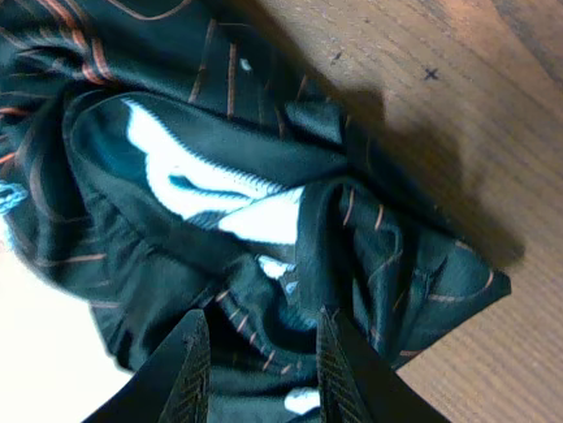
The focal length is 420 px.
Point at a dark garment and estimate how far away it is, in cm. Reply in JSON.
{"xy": [105, 39], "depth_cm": 15.4}
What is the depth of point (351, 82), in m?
0.18
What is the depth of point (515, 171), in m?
0.17
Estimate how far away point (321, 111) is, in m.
0.15
